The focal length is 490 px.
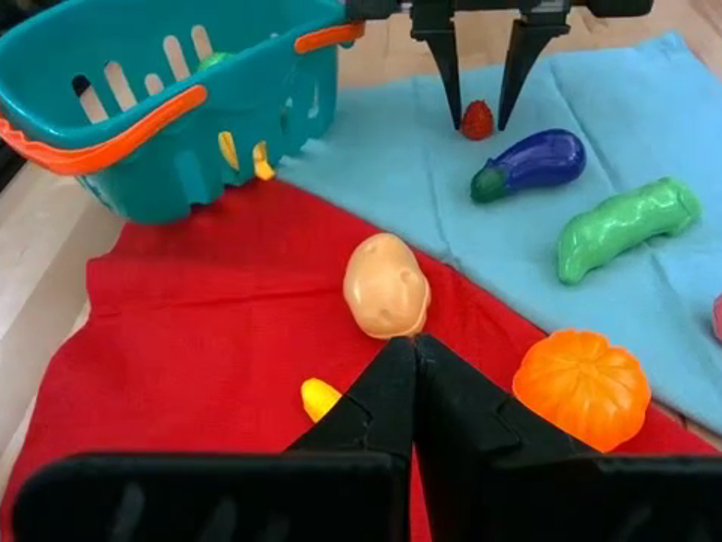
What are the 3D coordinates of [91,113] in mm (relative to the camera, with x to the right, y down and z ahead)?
(-212, -123, 383)

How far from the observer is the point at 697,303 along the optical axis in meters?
0.236

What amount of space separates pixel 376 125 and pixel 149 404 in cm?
26.2

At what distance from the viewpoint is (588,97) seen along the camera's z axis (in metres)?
0.367

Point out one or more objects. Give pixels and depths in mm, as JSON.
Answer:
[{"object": "green cucumber", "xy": [626, 226], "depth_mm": 250}]

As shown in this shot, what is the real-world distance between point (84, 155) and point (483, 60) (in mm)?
336

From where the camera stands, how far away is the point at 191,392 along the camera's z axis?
0.247 m

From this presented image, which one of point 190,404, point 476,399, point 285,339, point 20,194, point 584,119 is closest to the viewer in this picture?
point 476,399

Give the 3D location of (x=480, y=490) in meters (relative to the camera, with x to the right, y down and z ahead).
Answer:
(0.015, 0.027, 0.060)

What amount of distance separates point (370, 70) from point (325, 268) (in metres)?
0.250

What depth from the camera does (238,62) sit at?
0.909ft

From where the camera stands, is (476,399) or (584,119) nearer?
(476,399)

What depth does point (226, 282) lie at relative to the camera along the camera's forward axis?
29.7 cm

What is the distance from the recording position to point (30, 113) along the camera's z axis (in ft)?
0.841

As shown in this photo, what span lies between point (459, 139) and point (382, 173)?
0.214 ft

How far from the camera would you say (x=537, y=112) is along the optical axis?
1.200 feet

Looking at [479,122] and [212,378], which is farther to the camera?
[479,122]

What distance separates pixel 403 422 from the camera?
0.068 meters
